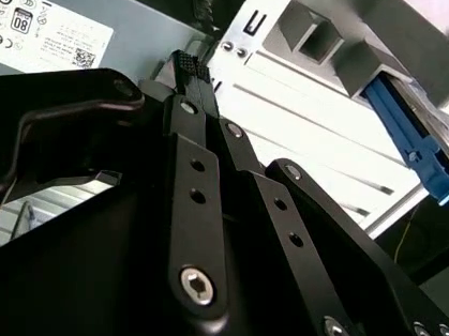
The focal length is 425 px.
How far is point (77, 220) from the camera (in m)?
0.077
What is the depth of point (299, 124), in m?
0.427
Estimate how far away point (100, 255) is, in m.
0.072
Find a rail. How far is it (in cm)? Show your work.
Position in the image: (416, 135)
Opposite edges: (398, 149), (425, 130)
Apparent size = sqrt((425 - 398)^2 + (149 - 130)^2) = 33 px
Actual size ≈ 2.1 cm
Depth = focal length * actual size / apparent size = 425 * 2.1 / 33 = 27.0 cm
